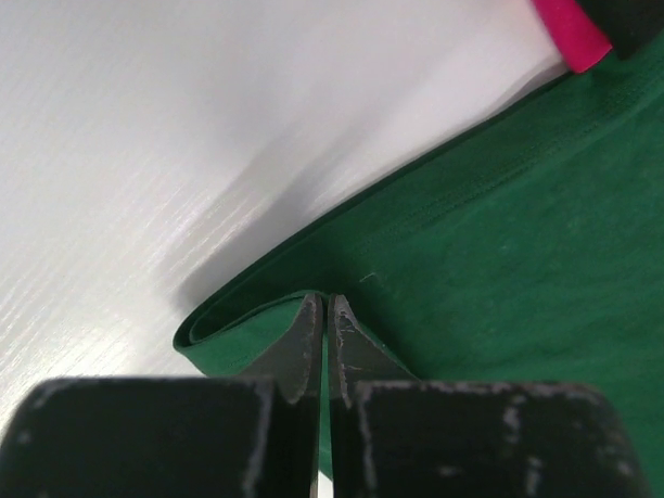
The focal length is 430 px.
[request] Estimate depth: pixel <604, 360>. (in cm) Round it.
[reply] About 23 centimetres.
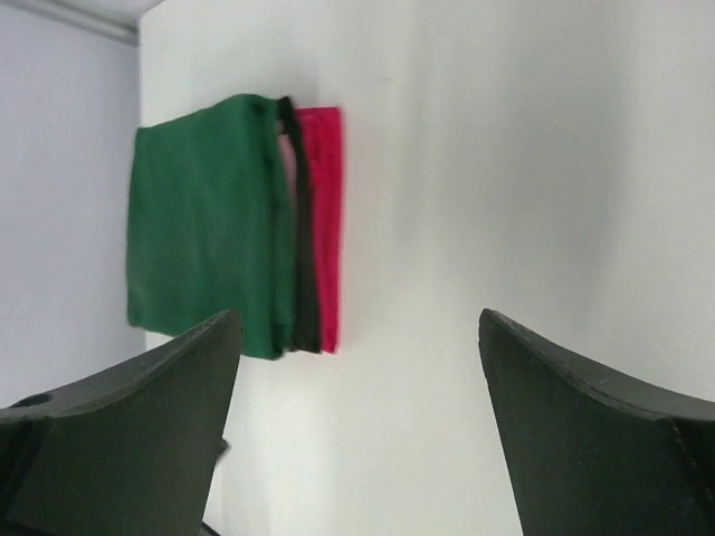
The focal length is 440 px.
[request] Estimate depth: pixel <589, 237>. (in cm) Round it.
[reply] About 27 centimetres.
